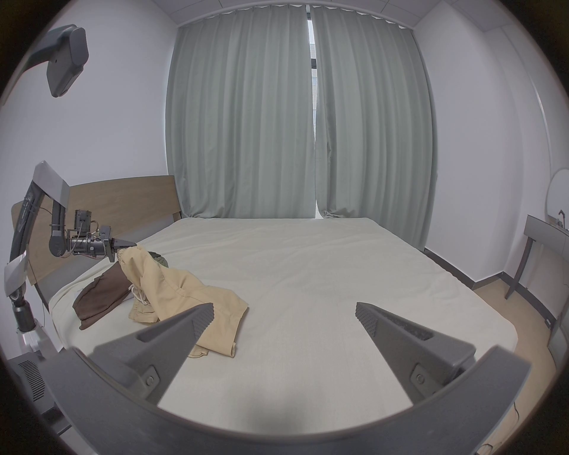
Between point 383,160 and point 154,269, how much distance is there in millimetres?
1767

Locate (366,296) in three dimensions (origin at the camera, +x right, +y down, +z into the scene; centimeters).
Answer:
(27.5, 23.0, 45.1)

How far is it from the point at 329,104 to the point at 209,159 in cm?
123.5

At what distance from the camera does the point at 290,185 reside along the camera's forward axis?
140.2cm

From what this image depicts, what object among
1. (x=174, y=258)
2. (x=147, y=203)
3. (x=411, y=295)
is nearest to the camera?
(x=411, y=295)

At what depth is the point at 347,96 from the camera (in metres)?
1.054

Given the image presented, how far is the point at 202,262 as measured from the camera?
2.267 ft

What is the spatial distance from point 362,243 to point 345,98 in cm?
126.7

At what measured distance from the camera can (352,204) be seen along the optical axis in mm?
1406

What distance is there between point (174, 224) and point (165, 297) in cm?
119.8

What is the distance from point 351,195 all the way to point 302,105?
0.956m

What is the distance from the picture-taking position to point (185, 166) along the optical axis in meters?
1.355

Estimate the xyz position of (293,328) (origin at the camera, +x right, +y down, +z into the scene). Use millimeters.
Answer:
(26, 265, 362)

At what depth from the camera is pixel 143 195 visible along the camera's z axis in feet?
3.255

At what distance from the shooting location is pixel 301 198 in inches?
56.59

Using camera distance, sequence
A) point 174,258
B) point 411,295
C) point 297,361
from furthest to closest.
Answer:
point 174,258 → point 411,295 → point 297,361

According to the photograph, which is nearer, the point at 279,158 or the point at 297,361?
the point at 297,361

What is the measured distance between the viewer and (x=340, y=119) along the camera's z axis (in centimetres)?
112.9

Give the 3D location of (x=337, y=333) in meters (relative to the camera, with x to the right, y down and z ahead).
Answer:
(0.138, 0.270, 0.332)

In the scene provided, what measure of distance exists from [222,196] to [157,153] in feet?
2.705

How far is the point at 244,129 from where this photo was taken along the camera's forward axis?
122.7 cm

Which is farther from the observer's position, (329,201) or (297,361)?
(329,201)

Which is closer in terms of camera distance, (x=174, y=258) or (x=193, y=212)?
(x=174, y=258)
